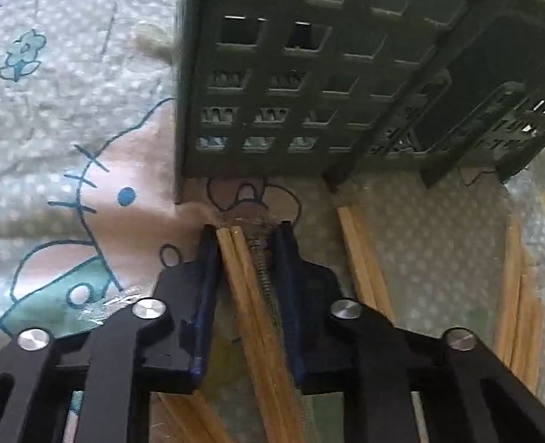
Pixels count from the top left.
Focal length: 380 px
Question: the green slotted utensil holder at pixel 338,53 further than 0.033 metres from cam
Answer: yes

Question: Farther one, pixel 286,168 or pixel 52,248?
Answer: pixel 286,168

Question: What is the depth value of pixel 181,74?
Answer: ~0.073 metres

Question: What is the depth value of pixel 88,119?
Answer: ~0.120 metres

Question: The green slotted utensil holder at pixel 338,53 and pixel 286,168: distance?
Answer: ~0.058 metres

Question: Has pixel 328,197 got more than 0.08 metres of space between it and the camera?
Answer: yes

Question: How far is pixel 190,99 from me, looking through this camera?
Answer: ~0.082 metres

